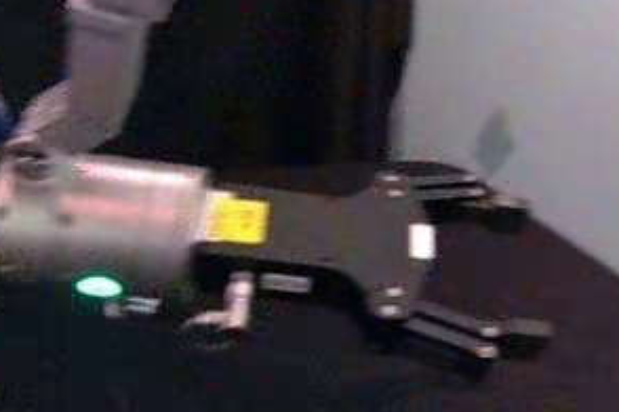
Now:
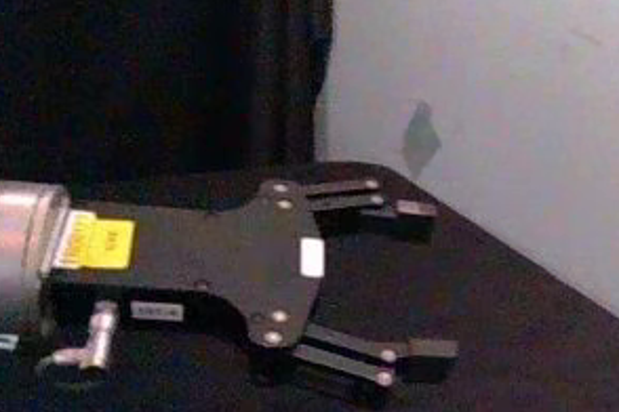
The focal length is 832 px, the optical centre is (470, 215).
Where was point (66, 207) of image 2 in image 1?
[210, 187]
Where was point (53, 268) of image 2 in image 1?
[200, 240]
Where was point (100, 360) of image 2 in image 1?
[238, 322]
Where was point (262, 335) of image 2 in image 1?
[378, 307]
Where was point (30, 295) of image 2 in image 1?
[180, 263]
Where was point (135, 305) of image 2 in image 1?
[267, 277]
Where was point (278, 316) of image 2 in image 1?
[393, 291]
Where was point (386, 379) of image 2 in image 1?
[486, 352]
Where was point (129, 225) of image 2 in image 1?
[263, 206]
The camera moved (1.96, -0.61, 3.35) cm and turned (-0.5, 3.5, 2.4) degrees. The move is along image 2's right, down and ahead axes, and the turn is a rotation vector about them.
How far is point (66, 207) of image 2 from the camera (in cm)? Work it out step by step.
In image 1: (210, 187)
Lens distortion: small
With the camera's turn undone = (210, 187) rotated by (0.5, -3.5, -2.4) degrees = (152, 191)
Shift in x = 152 - 66 = 86 px
Pixels from centre = 152 - 470 = -318 px
Depth = (focal length × move right - pixels from centre × move ahead) / shift = (832 × 1.96 - (-318) × 3.35) / 86 = (1630.72 - (-1065.3)) / 86 = 2696.02 / 86 = 31.3 cm
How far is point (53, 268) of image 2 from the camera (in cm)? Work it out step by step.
In image 1: (200, 240)
Lens distortion: small
With the camera's turn undone = (200, 240) rotated by (0.5, -3.5, -2.4) degrees = (144, 246)
Shift in x = 144 - 53 = 91 px
Pixels from centre = 144 - 470 = -326 px
Depth = (focal length × move right - pixels from centre × move ahead) / shift = (832 × 1.96 - (-326) × 3.35) / 91 = (1630.72 - (-1092.1)) / 91 = 2722.82 / 91 = 29.9 cm
